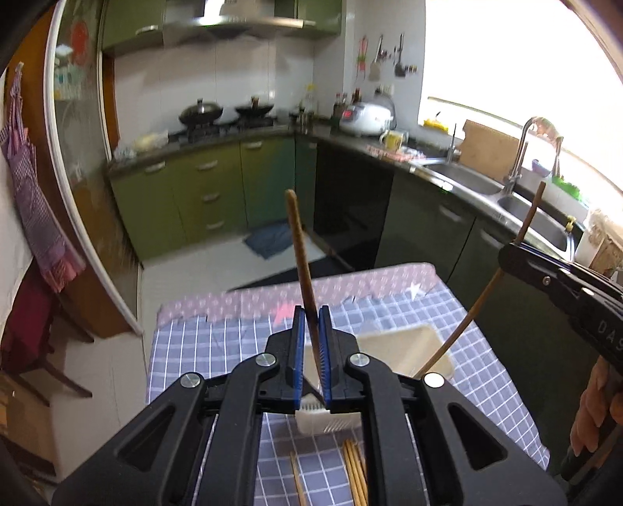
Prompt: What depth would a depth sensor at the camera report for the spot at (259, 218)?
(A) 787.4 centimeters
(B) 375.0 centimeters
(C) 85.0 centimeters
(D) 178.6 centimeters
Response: D

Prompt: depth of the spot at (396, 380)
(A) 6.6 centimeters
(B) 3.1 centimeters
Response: A

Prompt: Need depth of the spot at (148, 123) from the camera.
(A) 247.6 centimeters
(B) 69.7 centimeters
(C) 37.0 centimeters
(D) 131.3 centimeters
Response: D

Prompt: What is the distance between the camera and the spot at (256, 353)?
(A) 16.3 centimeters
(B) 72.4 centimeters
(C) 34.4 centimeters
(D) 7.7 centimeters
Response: C

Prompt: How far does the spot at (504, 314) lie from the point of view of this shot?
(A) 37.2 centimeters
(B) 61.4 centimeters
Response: B

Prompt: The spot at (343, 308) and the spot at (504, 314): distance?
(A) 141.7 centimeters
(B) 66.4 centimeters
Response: B

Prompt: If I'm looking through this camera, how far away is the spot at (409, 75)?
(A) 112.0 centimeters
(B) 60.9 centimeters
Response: A

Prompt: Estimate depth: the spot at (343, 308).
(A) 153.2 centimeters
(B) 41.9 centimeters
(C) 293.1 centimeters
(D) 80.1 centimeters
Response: B

